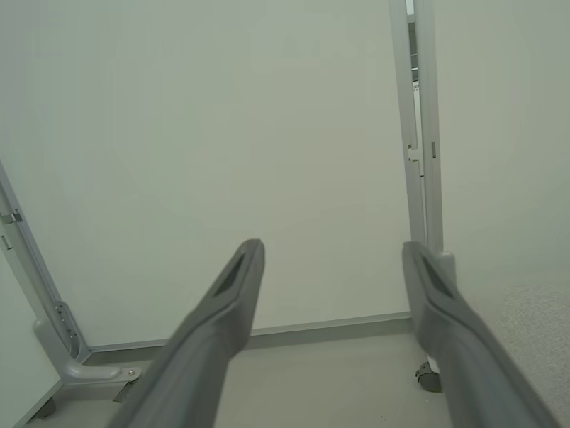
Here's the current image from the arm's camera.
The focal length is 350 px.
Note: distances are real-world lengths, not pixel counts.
**Question:** distance between pixel <484, 398> and pixel <100, 316>?
**Answer:** 1094 millimeters

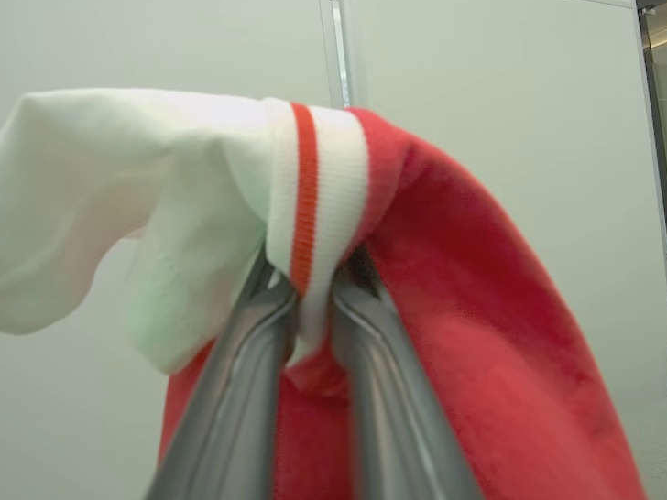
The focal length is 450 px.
**Question:** distance between pixel <628, 36> and pixel <521, 45>?
**Answer:** 436 millimeters

